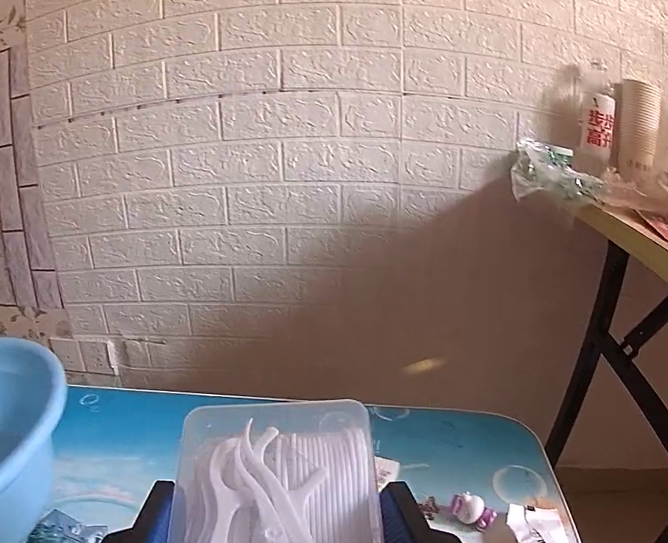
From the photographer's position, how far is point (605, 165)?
661 millimetres

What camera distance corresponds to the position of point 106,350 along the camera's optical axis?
914 mm

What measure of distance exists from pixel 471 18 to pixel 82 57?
0.672 m

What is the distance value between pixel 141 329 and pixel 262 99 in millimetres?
523

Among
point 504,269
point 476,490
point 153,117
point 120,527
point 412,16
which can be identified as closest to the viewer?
point 120,527

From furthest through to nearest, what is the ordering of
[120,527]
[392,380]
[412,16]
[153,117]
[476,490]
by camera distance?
[392,380]
[153,117]
[412,16]
[476,490]
[120,527]

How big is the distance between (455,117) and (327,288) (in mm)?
384

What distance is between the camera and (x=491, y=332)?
2.767 feet

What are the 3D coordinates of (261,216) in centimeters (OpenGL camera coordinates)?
(-12.5, 9.9, -79.7)

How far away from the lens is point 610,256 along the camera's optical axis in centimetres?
66.5

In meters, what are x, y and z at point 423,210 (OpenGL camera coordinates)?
(0.153, 0.108, -0.776)

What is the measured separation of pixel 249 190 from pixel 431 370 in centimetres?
48.4

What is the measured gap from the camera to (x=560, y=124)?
703 millimetres

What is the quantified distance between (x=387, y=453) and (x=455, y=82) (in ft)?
1.960

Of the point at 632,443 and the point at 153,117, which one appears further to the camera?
the point at 632,443

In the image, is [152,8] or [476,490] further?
[152,8]

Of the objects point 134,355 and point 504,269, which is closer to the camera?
point 504,269

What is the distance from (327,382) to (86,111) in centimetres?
71.6

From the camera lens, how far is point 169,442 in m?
0.357

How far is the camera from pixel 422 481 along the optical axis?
33.0cm

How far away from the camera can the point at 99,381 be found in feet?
3.103

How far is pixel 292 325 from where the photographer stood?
2.843 ft

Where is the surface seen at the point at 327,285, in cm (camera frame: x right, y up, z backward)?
(-1.2, -2.6, -83.5)
